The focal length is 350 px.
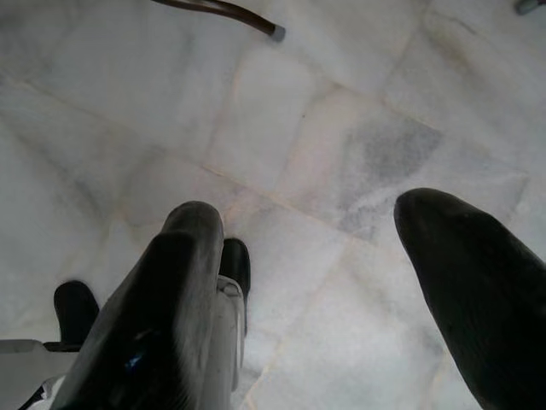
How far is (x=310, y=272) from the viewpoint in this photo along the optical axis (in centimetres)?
63.3

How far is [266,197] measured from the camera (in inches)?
25.06

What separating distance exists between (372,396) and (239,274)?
33.6 centimetres

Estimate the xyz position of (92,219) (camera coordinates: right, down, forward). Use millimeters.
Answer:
(-335, 32, 634)

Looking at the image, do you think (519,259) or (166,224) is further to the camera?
(166,224)

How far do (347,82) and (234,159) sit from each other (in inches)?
10.12

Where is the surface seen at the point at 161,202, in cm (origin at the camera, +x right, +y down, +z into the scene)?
(-20.7, 0.2, 63.6)

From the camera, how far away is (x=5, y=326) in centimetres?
63.0

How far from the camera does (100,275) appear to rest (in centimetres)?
63.1

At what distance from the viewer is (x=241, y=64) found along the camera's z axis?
0.643m

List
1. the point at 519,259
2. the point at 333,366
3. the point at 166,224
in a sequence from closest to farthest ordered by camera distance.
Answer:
the point at 519,259 → the point at 166,224 → the point at 333,366

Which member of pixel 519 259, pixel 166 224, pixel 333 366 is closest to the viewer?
pixel 519 259

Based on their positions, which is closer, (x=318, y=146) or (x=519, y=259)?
(x=519, y=259)

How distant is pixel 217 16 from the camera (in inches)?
25.37

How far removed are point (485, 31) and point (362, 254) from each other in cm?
48.6

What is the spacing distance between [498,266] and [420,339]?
658 mm

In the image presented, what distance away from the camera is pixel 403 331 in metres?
0.631

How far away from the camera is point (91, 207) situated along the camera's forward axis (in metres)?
0.635

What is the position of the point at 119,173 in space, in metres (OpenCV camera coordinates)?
(-0.287, -0.053, 0.637)

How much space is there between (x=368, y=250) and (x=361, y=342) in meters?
0.170

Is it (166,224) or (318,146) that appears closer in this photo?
(166,224)

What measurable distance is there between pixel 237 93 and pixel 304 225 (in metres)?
0.277

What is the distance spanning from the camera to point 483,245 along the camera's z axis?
67mm
